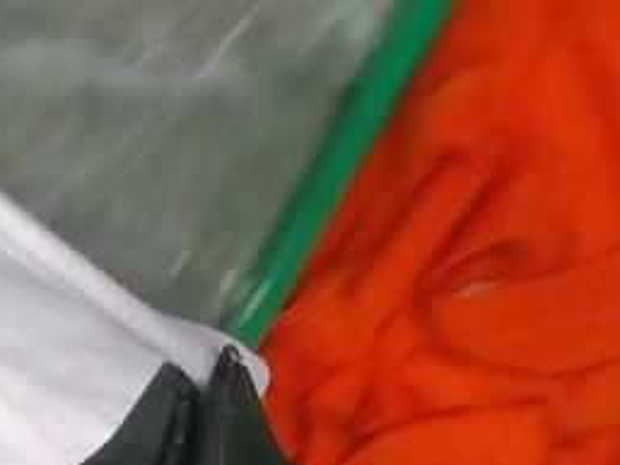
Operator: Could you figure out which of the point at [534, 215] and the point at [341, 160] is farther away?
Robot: point at [534, 215]
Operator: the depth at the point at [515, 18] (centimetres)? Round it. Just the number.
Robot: 42
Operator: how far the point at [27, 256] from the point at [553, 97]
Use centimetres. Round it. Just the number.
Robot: 24
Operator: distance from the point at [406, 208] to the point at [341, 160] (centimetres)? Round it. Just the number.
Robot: 6
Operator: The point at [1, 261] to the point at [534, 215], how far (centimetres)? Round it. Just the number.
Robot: 23
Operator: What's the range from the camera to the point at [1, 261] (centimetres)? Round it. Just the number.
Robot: 37
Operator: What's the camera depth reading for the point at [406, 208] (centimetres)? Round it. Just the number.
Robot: 41
